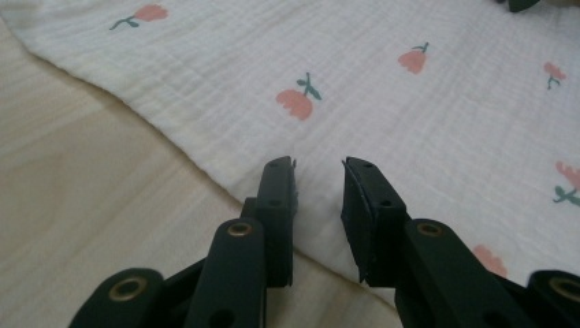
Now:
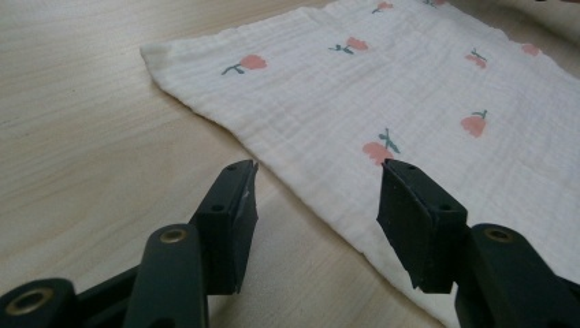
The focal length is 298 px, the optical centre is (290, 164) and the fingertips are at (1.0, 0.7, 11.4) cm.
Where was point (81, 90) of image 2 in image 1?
out of view
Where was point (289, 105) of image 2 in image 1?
[188, 58]
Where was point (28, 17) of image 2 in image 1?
out of view
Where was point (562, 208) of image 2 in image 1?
[510, 142]
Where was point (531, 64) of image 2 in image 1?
out of view
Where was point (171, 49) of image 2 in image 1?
[43, 3]
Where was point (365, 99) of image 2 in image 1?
[286, 42]
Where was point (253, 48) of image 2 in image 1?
out of view
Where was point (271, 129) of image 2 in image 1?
[165, 86]
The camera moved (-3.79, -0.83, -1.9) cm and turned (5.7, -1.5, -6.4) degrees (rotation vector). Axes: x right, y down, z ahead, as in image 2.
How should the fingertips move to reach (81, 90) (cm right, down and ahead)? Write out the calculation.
Match in image 1: out of view, so can't triangulate
Estimated depth ≈ 14.7 cm
Right of the camera = (x − centre x) × depth ÷ focal length = (81 − 290) × 14.7 ÷ 298 = -10.3 cm
Down from the camera = (y − centre y) × depth ÷ focal length = (90 − 164) × 14.7 ÷ 298 = -3.7 cm
Offset = (right, down, depth) − fingertips = (-10.3, -3.7, 14.7) − (1.0, 0.7, 11.4) = (-11.3, -4.4, 3.3) cm
If I closed now, would that point be between the fingertips? no
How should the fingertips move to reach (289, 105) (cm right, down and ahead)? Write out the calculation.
Match in image 1: (188, 58)
Lens distortion: small
Corrected for the turn = (188, 58) rotated by (-5.7, 1.5, 6.4) degrees = (210, 81)
Disparity in x = 210 − 289 = -79 px
Pixels from centre = 210 − 290 = -80 px
Depth = (focal length × move right − pixels from centre × move ahead) ÷ disparity = (298 × (-3.79) − (-80) × (-1.9)) ÷ (-79) = (-1129.42 − 152) ÷ (-79) = -1281.42 ÷ (-79) = 16.2 cm
Right of the camera = (x − centre x) × depth ÷ focal length = (289 − 290) × 16.2 ÷ 298 = -0.1 cm
Down from the camera = (y − centre y) × depth ÷ focal length = (105 − 164) × 16.2 ÷ 298 = -3.2 cm
Offset = (right, down, depth) − fingertips = (-0.1, -3.2, 16.2) − (1.0, 0.7, 11.4) = (-1.1, -3.9, 4.8) cm
If I closed now, would that point be between the fingertips? no
